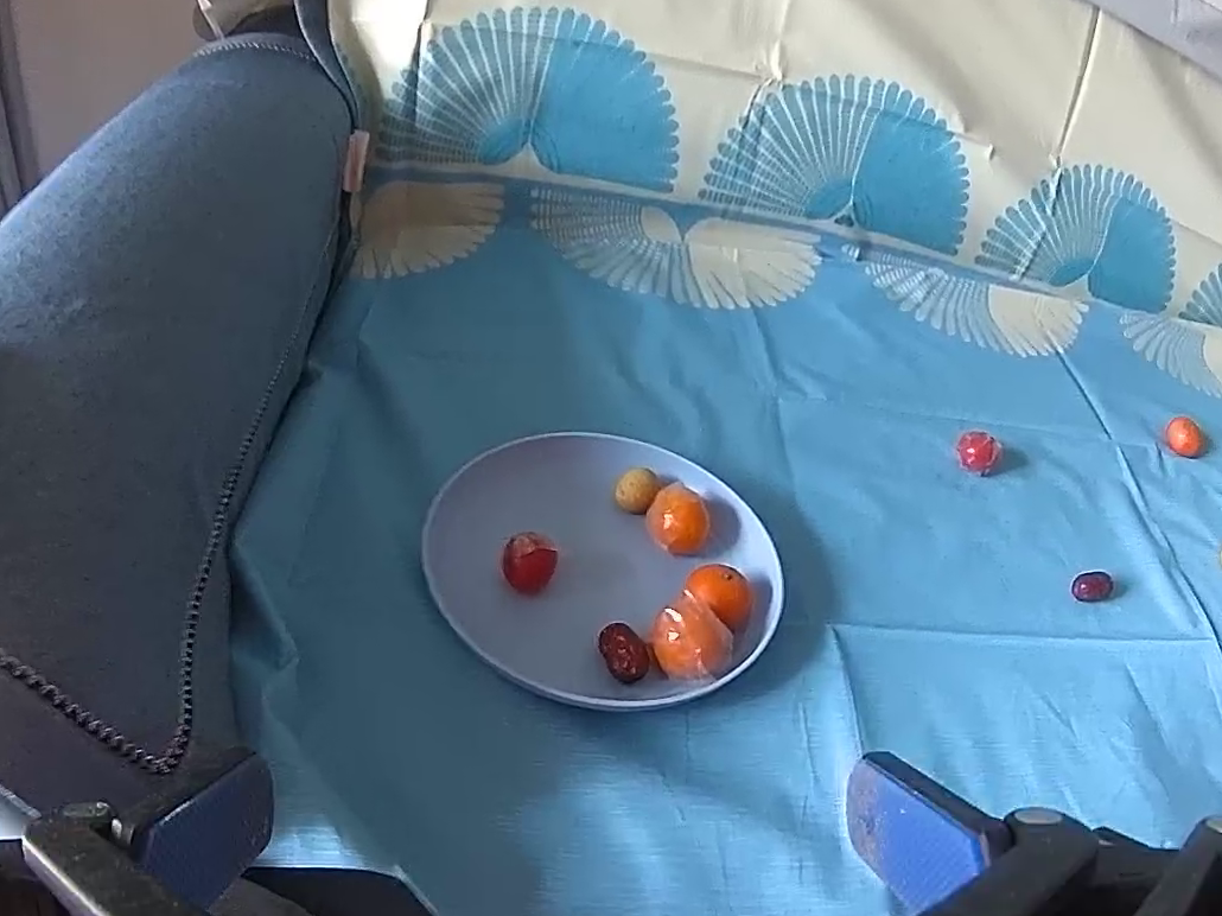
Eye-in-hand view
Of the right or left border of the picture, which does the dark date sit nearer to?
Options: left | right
right
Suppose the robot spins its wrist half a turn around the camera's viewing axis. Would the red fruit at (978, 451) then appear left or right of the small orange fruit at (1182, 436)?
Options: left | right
right
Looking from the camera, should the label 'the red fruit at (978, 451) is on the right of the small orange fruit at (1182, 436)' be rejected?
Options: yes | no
yes
